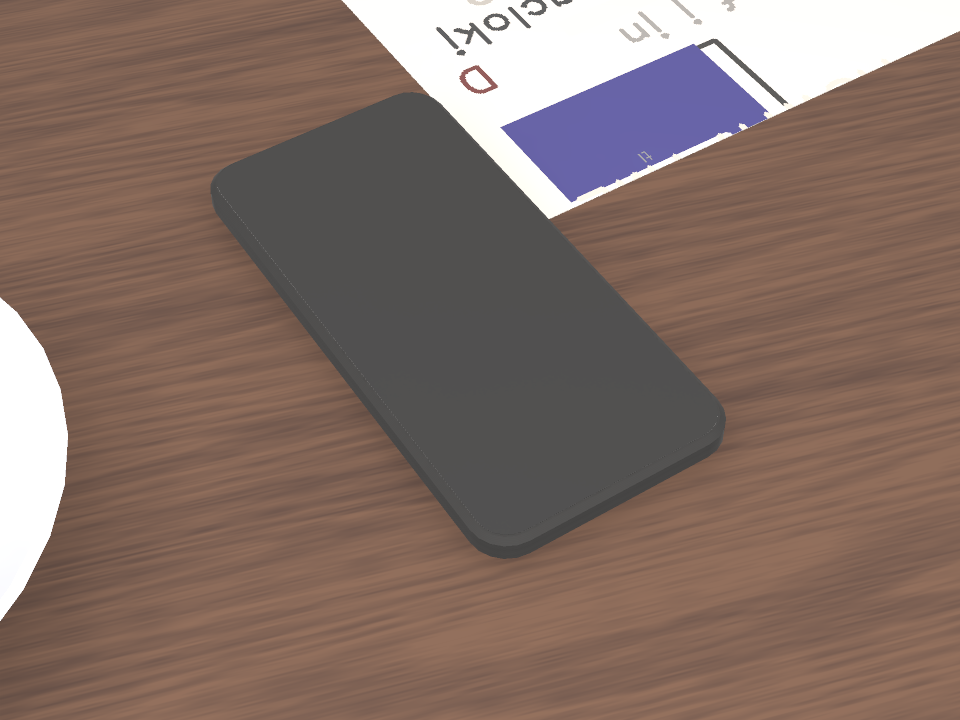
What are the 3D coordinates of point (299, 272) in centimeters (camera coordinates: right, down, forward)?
(-4.6, -2.2, 45.8)

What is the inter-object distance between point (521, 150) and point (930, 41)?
5.06 inches

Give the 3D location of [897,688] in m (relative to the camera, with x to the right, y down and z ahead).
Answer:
(0.090, 0.071, 0.389)

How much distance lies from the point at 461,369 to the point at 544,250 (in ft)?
0.15

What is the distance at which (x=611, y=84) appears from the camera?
0.52 metres

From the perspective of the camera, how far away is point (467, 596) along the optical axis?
405 mm

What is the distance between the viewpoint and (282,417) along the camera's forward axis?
0.44 metres

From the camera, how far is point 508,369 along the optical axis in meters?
0.44

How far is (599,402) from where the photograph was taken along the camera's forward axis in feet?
1.41

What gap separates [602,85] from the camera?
516 millimetres

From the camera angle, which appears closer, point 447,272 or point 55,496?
point 55,496

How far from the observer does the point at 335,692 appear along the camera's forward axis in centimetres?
38.9

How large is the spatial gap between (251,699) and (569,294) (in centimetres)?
13.1

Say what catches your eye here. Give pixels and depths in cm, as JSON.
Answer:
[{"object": "phone", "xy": [467, 323], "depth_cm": 44.7}]

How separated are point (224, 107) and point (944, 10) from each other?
0.703 feet

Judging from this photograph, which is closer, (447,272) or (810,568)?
(810,568)

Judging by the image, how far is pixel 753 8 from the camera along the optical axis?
538 millimetres

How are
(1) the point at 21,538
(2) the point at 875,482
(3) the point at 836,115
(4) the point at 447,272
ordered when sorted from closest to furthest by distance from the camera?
(1) the point at 21,538 < (2) the point at 875,482 < (4) the point at 447,272 < (3) the point at 836,115
